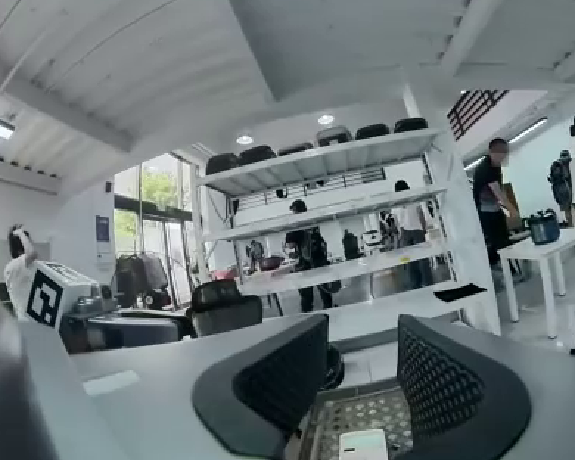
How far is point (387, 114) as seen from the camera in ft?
14.077

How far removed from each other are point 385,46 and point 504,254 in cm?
231.7

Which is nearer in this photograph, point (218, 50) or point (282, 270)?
point (218, 50)

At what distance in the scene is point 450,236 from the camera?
1.627 meters

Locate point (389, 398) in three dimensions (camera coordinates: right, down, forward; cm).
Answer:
(30.7, 59.9, 62.2)

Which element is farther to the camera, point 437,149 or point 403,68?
point 403,68

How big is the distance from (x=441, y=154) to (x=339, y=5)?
1.508m

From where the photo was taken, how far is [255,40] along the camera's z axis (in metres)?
1.513

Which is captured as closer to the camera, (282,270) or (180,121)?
(180,121)

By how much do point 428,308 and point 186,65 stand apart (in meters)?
2.718

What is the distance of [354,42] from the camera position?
1.538m

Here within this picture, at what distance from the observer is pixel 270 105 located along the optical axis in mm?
2110

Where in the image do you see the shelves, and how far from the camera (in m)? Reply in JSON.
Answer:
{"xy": [307, 277], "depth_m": 1.476}

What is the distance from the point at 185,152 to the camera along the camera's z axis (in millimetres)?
7028

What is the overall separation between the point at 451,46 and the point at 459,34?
180 mm

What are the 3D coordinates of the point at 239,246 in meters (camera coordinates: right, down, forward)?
(-0.463, 0.163, 2.232)

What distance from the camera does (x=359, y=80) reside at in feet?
6.281

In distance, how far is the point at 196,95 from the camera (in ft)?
6.751
